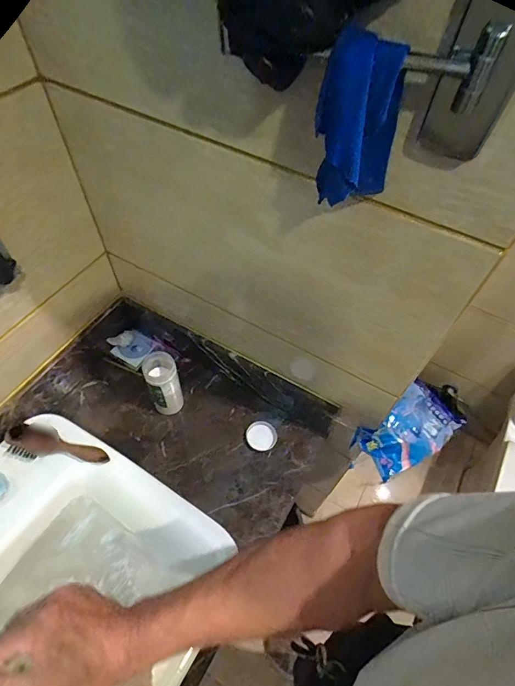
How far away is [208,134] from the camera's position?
463mm

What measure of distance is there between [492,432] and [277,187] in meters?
1.266

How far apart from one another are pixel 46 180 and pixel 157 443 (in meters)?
0.486

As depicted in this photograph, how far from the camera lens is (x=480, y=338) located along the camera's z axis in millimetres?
1137

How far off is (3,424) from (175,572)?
39.9cm

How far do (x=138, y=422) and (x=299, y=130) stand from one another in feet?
1.983

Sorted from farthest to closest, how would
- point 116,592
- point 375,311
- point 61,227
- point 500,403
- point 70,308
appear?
point 500,403, point 70,308, point 61,227, point 116,592, point 375,311

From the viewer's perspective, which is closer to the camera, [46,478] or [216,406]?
[46,478]

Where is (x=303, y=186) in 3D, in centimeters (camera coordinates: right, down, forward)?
(5.1, -17.5, 44.3)

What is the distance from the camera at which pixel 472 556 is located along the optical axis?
26.2cm

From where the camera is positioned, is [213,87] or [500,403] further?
[500,403]

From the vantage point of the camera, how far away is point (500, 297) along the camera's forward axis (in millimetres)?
1008

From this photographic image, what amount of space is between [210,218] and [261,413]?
40.7 cm

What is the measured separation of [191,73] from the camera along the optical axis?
426 mm

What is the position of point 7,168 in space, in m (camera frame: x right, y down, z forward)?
(-0.345, -0.241, 0.548)

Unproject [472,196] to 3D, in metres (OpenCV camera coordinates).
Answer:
(0.202, -0.138, 0.372)

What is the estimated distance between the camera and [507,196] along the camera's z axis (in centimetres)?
36.3

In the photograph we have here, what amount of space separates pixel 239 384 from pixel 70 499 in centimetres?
36.1

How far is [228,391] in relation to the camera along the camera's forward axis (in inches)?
32.70

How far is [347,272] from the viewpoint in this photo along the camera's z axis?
0.503 metres

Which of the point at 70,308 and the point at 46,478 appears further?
the point at 70,308

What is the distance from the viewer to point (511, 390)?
123.6 cm

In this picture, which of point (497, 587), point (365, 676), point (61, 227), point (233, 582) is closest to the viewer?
point (497, 587)
